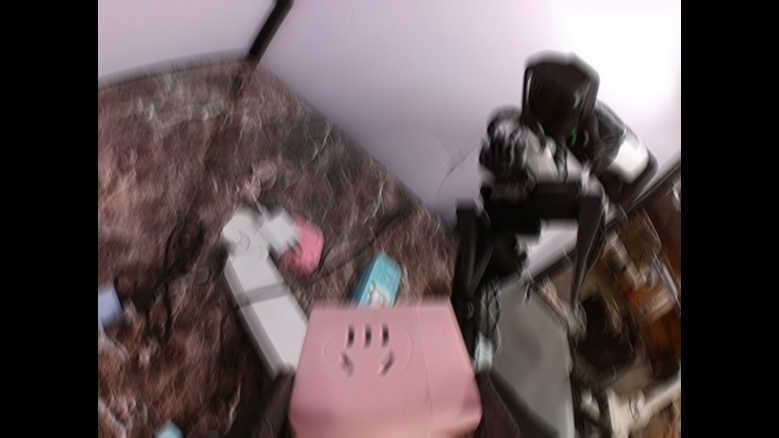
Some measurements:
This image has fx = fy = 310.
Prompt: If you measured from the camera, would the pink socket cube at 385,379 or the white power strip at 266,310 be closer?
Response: the pink socket cube

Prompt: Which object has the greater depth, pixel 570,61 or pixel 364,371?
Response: pixel 570,61

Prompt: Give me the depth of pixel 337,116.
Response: roughly 77.3 cm

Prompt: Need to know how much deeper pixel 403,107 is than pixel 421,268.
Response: roughly 13.7 cm

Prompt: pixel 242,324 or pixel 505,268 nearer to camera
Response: pixel 242,324

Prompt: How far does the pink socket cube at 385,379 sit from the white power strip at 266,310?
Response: roughly 24.0 cm

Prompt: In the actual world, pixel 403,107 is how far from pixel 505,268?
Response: roughly 43.6 cm

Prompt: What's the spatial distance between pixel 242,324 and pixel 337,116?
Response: roughly 60.4 cm

